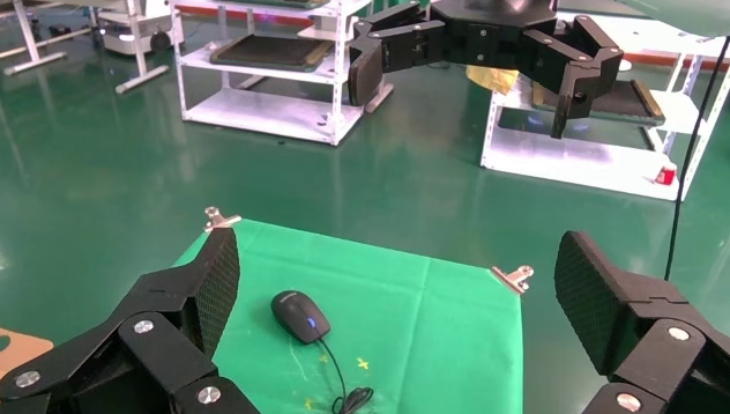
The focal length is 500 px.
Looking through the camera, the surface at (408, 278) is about 86.8 centimetres away.
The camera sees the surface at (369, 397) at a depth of 65.4 centimetres.
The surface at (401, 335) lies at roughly 75.6 centimetres from the camera.
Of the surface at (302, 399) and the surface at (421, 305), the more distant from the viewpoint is the surface at (421, 305).
